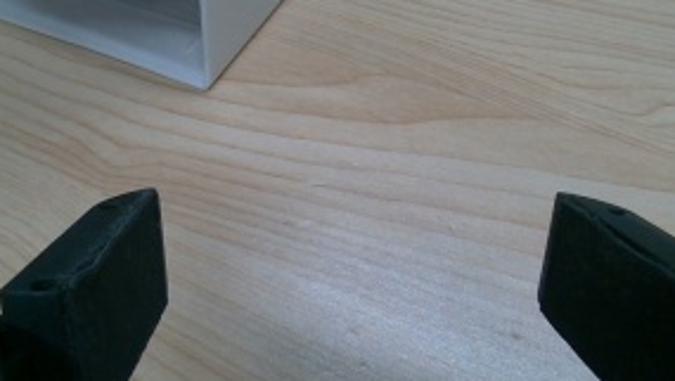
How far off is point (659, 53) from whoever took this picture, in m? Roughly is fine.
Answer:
0.20 meters.
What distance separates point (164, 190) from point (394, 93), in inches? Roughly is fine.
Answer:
3 inches.
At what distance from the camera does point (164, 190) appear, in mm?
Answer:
158 millimeters.
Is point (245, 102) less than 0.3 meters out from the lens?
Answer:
Yes.
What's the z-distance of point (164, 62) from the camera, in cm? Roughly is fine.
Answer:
19 centimeters.
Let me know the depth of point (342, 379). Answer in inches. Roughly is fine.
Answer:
5 inches.
